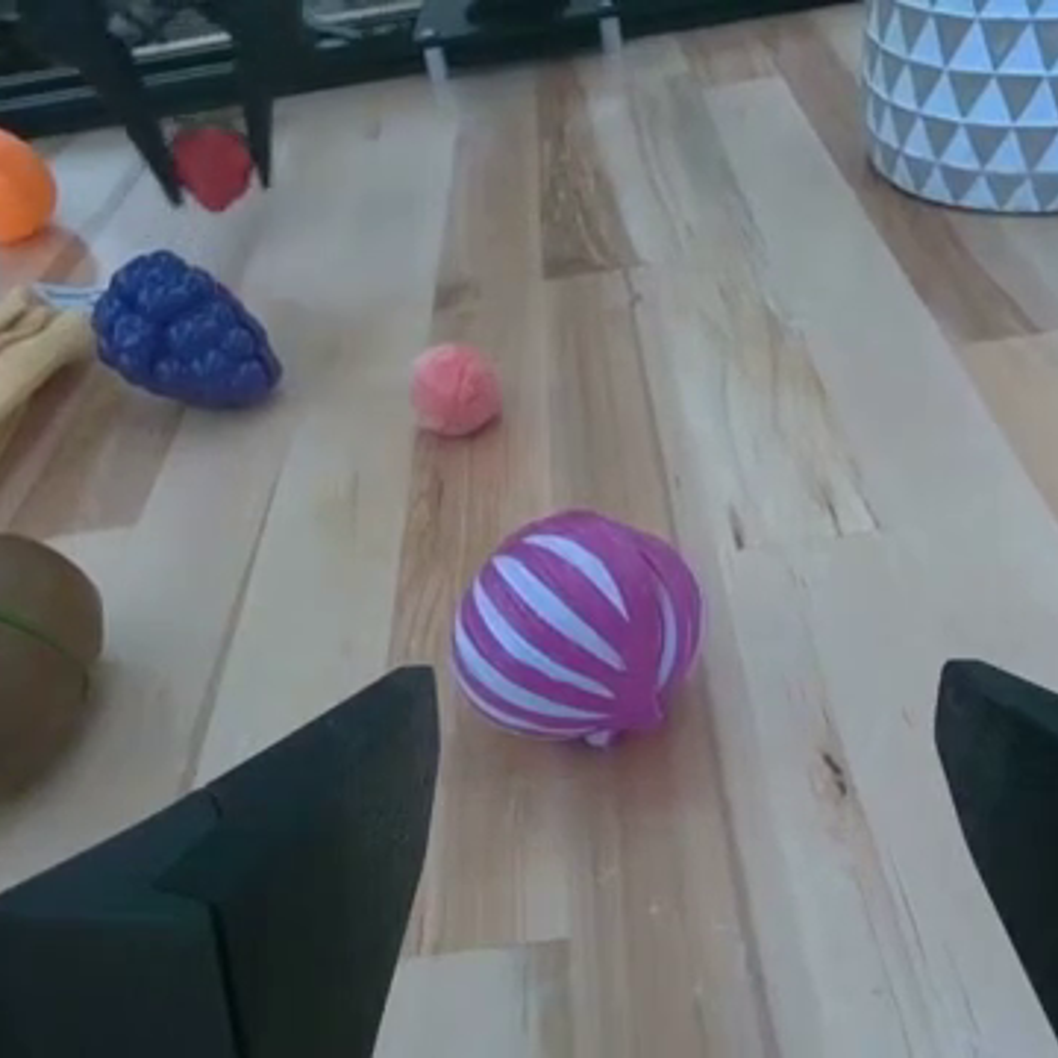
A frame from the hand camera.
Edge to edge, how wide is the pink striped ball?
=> 4.7cm, roughly.
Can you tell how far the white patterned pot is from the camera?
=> 32.9cm.
